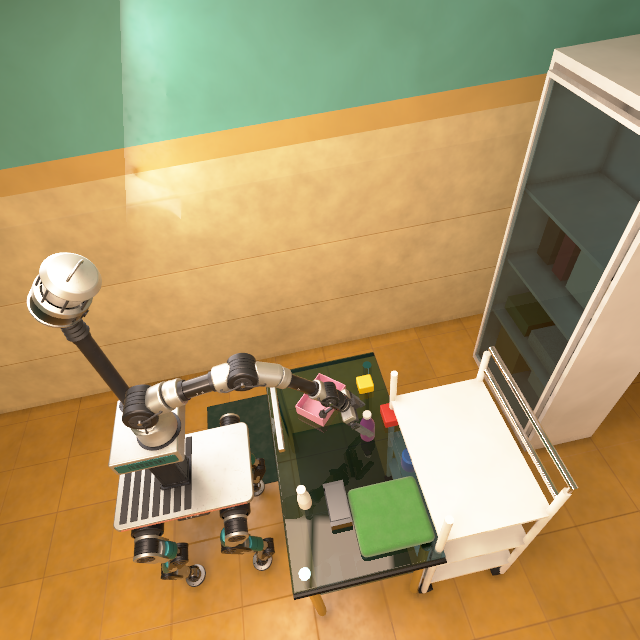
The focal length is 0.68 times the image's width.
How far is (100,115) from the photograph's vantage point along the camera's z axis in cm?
181.8

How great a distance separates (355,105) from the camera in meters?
1.98

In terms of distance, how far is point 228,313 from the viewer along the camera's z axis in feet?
9.04

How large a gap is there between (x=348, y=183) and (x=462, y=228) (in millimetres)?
798

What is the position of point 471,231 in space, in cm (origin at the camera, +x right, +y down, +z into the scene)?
(90.4, -52.8, 265.0)

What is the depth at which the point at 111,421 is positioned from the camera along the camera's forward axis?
2907 millimetres

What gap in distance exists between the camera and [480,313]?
3.23 metres

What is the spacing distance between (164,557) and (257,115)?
1873mm

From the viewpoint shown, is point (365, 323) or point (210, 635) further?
point (365, 323)

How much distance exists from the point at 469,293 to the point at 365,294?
757 millimetres

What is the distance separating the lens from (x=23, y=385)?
2.87 m

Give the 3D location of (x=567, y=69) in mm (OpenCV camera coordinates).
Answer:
(929, -940, 1666)

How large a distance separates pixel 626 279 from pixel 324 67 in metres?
1.42

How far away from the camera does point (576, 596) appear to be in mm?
2039

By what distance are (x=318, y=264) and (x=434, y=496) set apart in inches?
57.63

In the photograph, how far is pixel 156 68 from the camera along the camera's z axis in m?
1.74

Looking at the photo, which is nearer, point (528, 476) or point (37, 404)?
point (528, 476)

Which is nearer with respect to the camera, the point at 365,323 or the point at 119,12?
the point at 119,12

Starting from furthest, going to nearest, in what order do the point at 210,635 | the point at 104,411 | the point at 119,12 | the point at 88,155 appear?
1. the point at 104,411
2. the point at 210,635
3. the point at 88,155
4. the point at 119,12

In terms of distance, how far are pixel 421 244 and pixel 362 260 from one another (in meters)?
0.36

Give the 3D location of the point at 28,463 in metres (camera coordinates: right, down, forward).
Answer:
(-1.811, 0.891, 2.757)

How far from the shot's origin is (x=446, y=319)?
3210 mm

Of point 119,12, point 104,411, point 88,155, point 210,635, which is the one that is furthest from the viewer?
point 104,411
